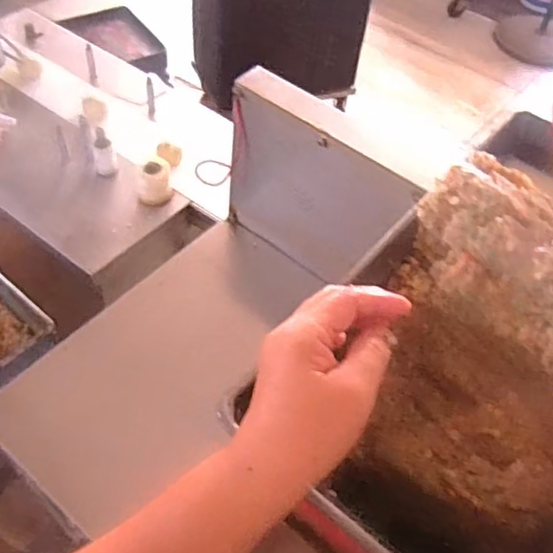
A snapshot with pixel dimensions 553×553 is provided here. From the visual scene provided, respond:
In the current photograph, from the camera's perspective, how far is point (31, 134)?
4.316 ft

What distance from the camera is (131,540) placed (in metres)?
0.302

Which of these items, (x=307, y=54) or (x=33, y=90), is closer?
(x=33, y=90)

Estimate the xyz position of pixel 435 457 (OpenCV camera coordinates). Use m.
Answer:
(0.122, 0.138, 0.444)

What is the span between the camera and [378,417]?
48.3 centimetres

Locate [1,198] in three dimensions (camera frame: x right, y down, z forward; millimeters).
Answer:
(-637, -182, 1347)

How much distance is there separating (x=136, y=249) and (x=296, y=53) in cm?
146.1

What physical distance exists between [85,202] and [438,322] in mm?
1115

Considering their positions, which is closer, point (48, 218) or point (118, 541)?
point (118, 541)

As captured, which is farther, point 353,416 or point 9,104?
point 9,104

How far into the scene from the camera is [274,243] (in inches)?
33.40

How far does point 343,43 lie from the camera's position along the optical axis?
2401mm

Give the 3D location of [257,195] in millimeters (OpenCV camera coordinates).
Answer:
(-27, -113, 813)

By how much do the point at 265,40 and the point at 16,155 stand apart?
4.220 ft

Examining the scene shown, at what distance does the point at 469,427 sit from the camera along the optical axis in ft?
1.418

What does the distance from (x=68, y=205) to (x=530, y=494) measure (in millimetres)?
1258

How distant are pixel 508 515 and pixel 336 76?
7.604ft

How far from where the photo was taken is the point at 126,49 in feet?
8.895

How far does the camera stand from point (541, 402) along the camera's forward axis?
0.462 metres

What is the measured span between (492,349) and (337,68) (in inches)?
86.87

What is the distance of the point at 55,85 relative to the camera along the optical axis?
1.501 m

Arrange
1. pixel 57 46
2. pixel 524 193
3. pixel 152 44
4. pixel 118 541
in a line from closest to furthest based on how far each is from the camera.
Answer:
pixel 118 541
pixel 524 193
pixel 57 46
pixel 152 44

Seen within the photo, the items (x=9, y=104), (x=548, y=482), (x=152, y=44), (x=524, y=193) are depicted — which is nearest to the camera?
(x=548, y=482)
